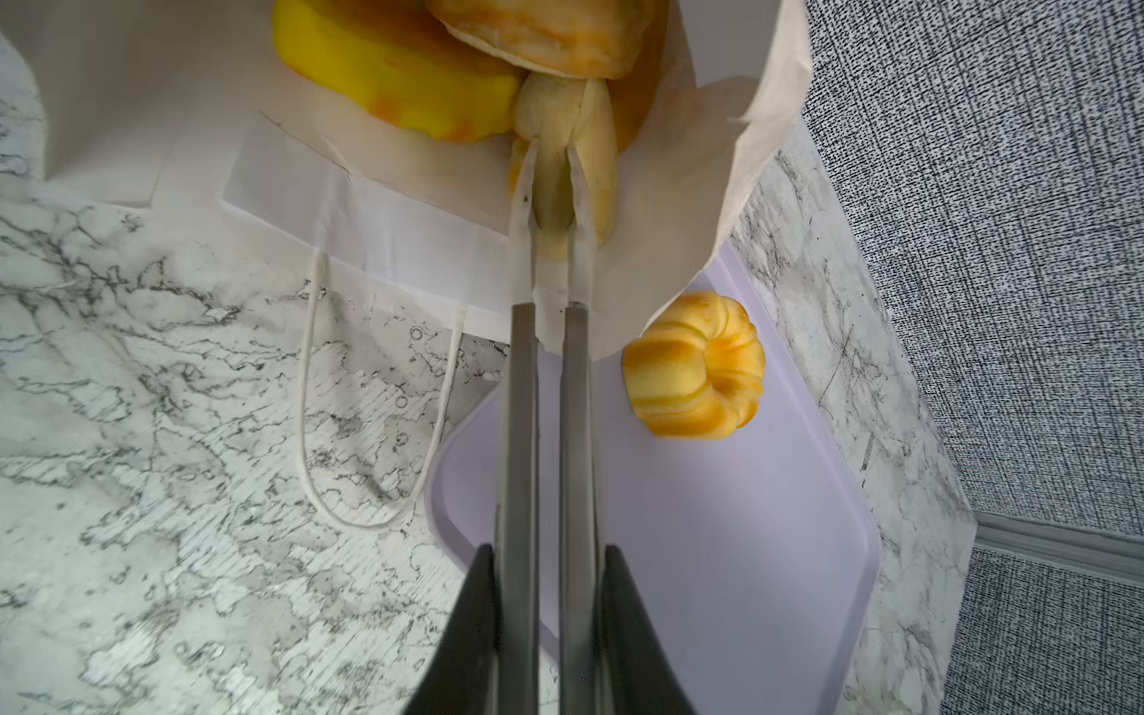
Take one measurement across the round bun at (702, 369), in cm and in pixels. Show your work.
Actual size ≈ 8.7 cm
Edge pixels: (646, 424), (751, 323)
Size in the image = √((751 - 646)² + (424 - 323)²) = 146 px
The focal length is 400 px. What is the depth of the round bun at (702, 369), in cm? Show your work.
Depth = focal length × actual size / size in the image = 400 × 8.7 / 146 = 23.8 cm
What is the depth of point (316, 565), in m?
0.166
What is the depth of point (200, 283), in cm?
15.3
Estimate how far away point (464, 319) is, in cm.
20.4
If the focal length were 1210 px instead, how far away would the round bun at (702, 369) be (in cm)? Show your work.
Depth = focal length × actual size / size in the image = 1210 × 8.7 / 146 = 72.1 cm
